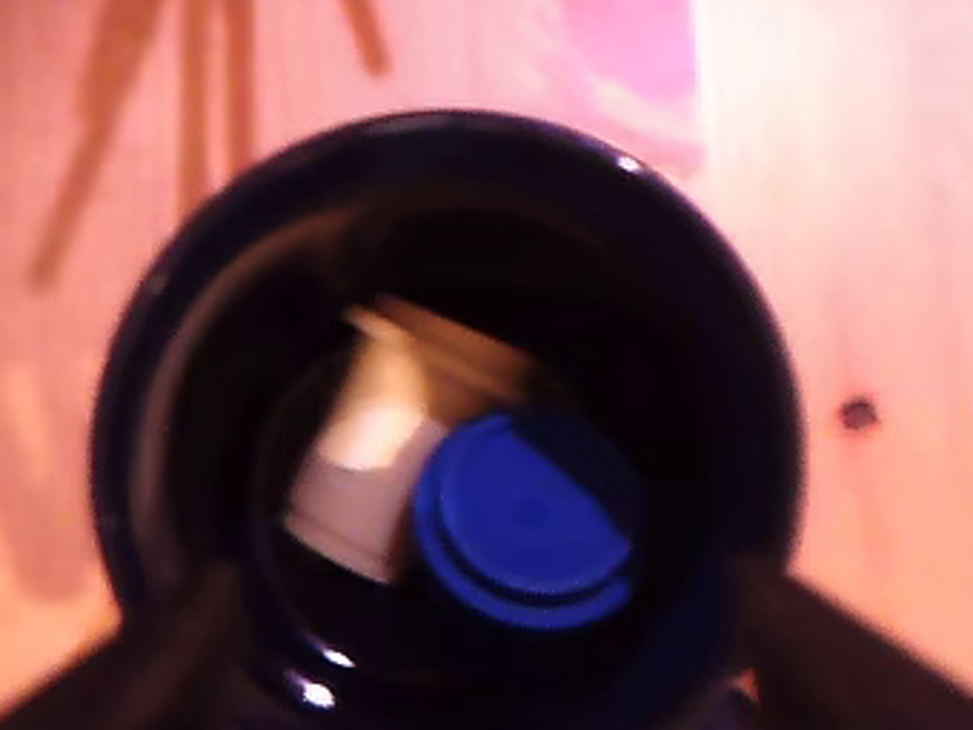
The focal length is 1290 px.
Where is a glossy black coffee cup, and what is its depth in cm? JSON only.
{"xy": [513, 227], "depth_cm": 18.0}
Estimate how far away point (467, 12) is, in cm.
26.4
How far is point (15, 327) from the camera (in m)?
0.248
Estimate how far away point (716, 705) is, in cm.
14.2
